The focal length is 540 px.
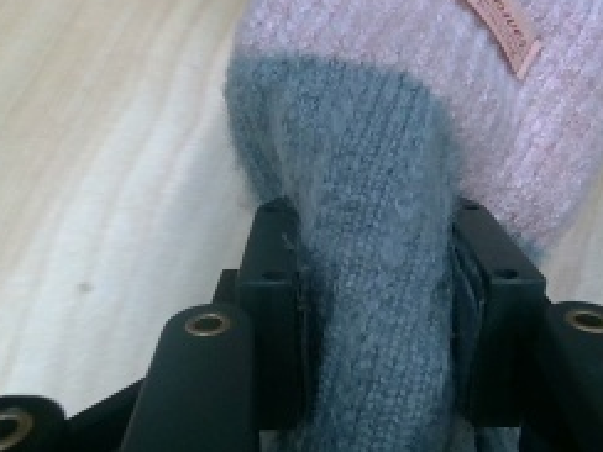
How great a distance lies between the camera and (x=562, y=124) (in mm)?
99

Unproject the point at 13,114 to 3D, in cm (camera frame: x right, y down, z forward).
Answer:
(-10.7, -4.1, 20.6)

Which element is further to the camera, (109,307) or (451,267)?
(109,307)

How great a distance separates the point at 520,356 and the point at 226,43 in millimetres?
177

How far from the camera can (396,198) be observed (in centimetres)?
8.2

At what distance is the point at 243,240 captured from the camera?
0.606 ft

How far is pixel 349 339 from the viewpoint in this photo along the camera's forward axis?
0.260 ft

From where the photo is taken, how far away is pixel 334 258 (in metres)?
0.082

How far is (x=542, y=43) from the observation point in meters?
0.100

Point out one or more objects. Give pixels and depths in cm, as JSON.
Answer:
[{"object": "knitted sock", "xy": [426, 114], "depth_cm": 8.6}]

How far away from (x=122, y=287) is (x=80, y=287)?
0.55 inches

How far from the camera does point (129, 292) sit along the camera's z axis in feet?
0.590

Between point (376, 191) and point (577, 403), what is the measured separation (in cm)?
4.0

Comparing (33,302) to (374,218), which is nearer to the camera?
(374,218)

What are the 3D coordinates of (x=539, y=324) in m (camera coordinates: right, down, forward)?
(0.034, 0.014, 0.073)

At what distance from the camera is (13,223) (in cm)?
19.1

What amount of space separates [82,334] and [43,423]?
0.121 m

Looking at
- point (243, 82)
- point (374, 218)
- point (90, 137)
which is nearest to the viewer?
point (374, 218)
